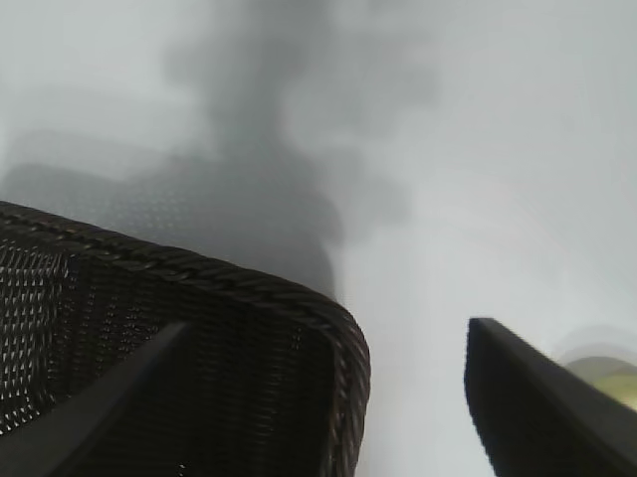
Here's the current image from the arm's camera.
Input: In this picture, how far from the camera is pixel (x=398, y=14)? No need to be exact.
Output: 15 in
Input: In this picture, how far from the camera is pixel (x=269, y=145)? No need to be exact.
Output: 15 in
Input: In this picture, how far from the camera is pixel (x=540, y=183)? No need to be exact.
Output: 13 in
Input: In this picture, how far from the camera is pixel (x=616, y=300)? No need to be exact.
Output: 12 in
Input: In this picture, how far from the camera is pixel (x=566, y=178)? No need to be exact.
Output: 13 in
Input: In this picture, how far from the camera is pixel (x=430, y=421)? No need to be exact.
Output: 13 in
